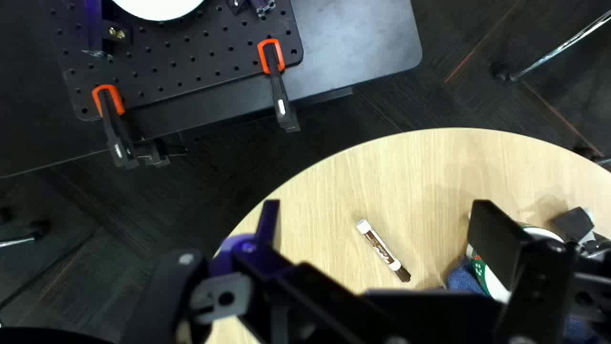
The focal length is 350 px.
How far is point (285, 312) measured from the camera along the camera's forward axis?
95mm

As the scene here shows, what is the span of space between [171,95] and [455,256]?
0.493m

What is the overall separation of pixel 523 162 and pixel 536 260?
20.54 inches

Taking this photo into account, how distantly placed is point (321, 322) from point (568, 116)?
158.0 cm

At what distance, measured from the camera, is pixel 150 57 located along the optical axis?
1.606 feet

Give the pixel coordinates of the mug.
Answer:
(491, 283)

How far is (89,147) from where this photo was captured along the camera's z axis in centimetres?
51.5

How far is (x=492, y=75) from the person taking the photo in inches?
50.76

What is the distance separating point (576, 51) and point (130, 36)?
1498 mm

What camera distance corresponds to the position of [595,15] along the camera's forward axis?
4.219 feet

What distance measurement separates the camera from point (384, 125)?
128.8cm

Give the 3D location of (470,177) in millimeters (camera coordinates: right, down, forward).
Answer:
(254, 8, 547)

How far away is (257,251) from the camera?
0.113m

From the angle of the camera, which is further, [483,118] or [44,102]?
[483,118]

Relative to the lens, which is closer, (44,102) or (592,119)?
(44,102)

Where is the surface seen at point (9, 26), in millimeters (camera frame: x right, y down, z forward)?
(-424, -209, 498)

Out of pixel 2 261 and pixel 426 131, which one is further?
pixel 2 261

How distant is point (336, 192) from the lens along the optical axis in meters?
0.542
